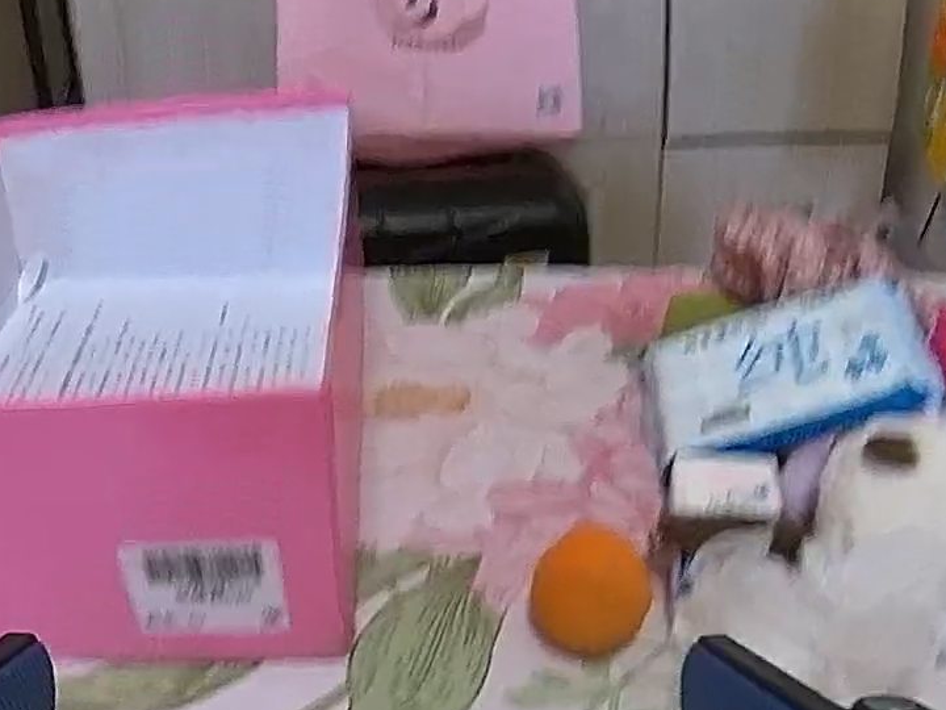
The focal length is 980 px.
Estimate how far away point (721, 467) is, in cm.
36.1
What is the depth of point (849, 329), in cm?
37.2
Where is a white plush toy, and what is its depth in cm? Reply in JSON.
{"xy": [911, 523], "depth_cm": 28.6}
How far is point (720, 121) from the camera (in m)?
1.120
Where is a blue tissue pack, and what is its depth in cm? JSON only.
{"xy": [794, 374], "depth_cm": 37.3}
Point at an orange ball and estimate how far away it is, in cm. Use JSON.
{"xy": [590, 591], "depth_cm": 30.2}
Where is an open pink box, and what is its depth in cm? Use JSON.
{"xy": [82, 445], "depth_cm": 26.3}
